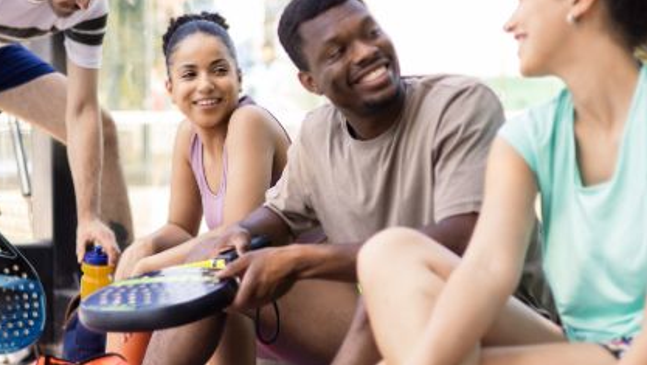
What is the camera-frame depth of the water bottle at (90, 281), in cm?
397.5
